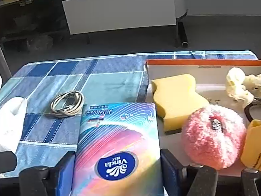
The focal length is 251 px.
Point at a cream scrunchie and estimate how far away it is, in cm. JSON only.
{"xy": [245, 84], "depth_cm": 34.1}
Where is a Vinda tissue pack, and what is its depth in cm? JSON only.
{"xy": [118, 156], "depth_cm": 12.3}
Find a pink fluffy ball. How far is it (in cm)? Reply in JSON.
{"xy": [212, 137], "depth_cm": 23.9}
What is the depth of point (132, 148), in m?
0.13
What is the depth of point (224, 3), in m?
1.50
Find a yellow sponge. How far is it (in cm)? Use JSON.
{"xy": [177, 101], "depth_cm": 34.1}
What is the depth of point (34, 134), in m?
0.39
